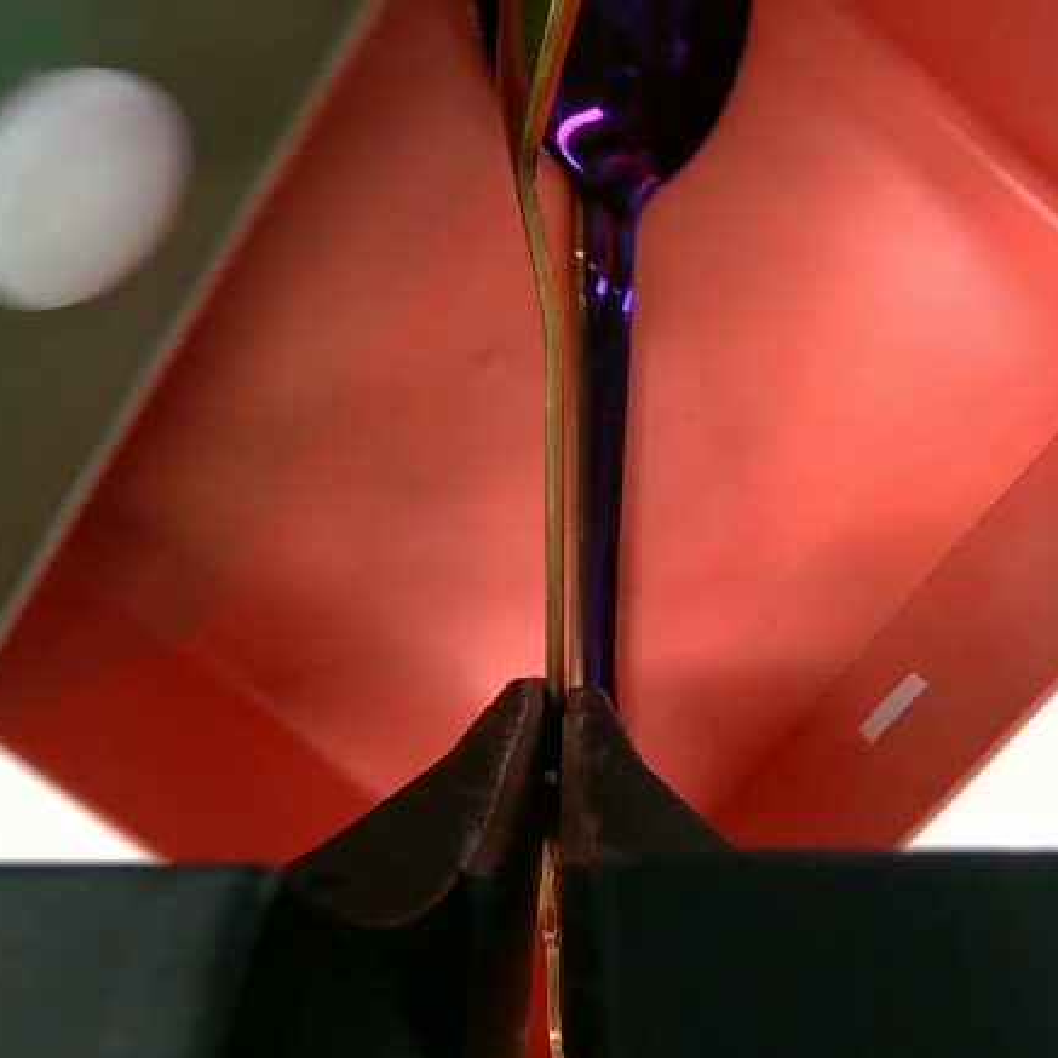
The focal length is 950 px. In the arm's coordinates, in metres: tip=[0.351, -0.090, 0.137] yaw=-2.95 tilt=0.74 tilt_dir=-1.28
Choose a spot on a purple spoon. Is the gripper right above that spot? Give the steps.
Purple spoon: pixel (647, 73)
Spot straight below the gripper: (583, 654)
Offset right in the image ≈ 0.012 m
Offset up in the image ≈ 0.103 m
Image right, in the arm's axes = (cos(yaw), sin(yaw)) = (cos(-2.95), sin(-2.95)) = (-0.982, -0.190)
Image up, in the arm's axes = (-sin(yaw), cos(yaw)) = (0.190, -0.982)
Move = offset right × image right + offset up × image up = 0.012 × (-0.982, -0.190) + 0.103 × (0.190, -0.982) = (0.008, -0.103) m
New position = tip + move = (0.351, -0.090) + (0.008, -0.103) = (0.359, -0.193) m
Distance to move = √(0.008² + (-0.103)²) = 0.103 m
Lined up (within 0.02 m)? 0.103 ≥ 0.02, so no
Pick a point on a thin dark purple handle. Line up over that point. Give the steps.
Thin dark purple handle: pixel (606, 236)
Spot straight below the gripper: (583, 654)
Offset right in the image ≈ 0.005 m
Offset up in the image ≈ 0.077 m
Image right, in the arm's axes = (cos(yaw), sin(yaw)) = (cos(-2.95), sin(-2.95)) = (-0.982, -0.190)
Image up, in the arm's axes = (-sin(yaw), cos(yaw)) = (0.190, -0.982)
Move = offset right × image right + offset up × image up = 0.005 × (-0.982, -0.190) + 0.077 × (0.190, -0.982) = (0.010, -0.077) m
New position = tip + move = (0.351, -0.090) + (0.010, -0.077) = (0.361, -0.167) m
Distance to move = √(0.010² + (-0.077)²) = 0.078 m
Lined up to begin with (within 0.02 m)? 0.078 ≥ 0.02, so no
